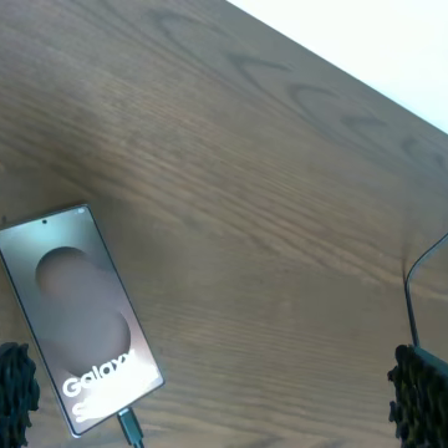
<question>How wide is the phone at (88,336), for grasping purposes in centimeters? Don't use digits.</question>
<answer>eight centimetres</answer>
<question>Sanity check: how long is the phone at (88,336) really in centimeters? Don't use digits.</question>
<answer>sixteen centimetres</answer>
